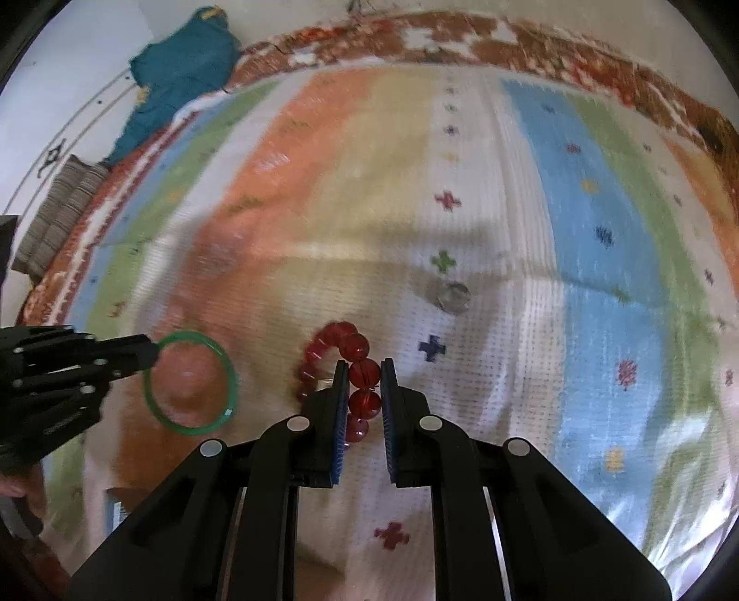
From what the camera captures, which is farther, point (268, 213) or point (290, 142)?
point (290, 142)

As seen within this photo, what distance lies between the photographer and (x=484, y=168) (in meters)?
0.22

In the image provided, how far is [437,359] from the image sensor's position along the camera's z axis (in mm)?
159

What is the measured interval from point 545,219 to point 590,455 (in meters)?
0.17

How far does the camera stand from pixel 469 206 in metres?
0.20

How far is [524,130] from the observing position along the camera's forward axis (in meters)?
0.24

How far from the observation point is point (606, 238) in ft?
0.56

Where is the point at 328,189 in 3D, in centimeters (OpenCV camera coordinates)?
(-3.6, -10.0, 23.6)

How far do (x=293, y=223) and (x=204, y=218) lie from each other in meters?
0.12

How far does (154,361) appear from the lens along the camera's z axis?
0.486 feet

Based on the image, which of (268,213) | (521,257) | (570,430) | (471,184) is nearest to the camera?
(570,430)

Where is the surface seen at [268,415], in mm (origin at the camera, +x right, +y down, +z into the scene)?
(-64, 71, 162)

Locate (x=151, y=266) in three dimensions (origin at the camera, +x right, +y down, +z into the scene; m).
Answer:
(-0.236, -0.040, 0.240)

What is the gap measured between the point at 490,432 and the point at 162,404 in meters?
0.24

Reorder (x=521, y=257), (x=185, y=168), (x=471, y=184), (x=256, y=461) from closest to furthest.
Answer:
(x=256, y=461) < (x=521, y=257) < (x=471, y=184) < (x=185, y=168)

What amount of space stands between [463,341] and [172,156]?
0.53 meters

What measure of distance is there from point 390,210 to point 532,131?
212mm

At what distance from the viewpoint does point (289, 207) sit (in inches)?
9.29

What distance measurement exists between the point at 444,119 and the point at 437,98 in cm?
6.6

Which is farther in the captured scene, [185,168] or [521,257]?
[185,168]

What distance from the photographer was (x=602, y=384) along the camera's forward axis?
5.12 inches

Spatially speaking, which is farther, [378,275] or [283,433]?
[378,275]

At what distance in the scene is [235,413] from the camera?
0.544ft
